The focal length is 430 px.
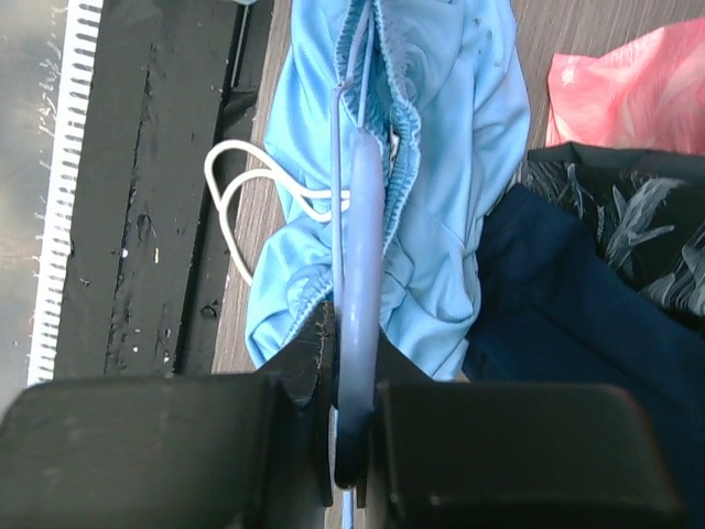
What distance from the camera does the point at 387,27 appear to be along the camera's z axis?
0.251 metres

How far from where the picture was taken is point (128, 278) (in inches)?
14.58

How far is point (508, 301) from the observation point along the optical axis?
0.300 m

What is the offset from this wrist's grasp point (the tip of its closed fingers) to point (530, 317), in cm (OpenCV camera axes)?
(11.3, 1.6, 11.8)

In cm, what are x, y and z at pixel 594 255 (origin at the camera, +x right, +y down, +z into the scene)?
(13.7, -0.5, 24.4)

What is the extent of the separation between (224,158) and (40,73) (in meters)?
0.155

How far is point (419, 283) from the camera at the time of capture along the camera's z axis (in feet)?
1.060

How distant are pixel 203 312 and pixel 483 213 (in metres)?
0.254

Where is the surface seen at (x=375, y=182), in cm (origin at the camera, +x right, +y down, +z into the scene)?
(0.4, -1.5, 8.0)

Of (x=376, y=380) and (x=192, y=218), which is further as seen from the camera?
(x=192, y=218)

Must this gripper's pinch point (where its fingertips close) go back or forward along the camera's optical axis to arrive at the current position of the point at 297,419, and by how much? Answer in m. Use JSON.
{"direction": "back", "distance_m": 0.093}

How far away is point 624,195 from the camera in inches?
9.79

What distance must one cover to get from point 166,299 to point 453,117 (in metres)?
0.278

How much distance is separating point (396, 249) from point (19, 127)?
31.9 cm

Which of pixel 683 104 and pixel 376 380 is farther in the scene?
pixel 683 104

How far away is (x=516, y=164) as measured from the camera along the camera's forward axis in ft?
1.077

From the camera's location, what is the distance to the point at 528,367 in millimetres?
238

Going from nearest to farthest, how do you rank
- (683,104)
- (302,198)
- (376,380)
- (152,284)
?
(376,380) → (683,104) → (302,198) → (152,284)

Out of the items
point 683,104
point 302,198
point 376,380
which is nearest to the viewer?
point 376,380

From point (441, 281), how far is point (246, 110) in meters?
0.207

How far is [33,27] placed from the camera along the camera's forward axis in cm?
33.1

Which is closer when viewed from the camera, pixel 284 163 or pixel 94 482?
pixel 94 482

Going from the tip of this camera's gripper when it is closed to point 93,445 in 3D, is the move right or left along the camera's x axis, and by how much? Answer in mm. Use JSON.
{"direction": "left", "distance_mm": 16}

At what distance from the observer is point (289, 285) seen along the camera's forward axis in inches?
12.95

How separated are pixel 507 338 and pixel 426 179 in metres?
0.126

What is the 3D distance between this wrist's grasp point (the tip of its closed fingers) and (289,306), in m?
0.191

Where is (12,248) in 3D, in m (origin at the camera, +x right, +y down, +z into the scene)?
(-0.292, -0.013, 0.365)
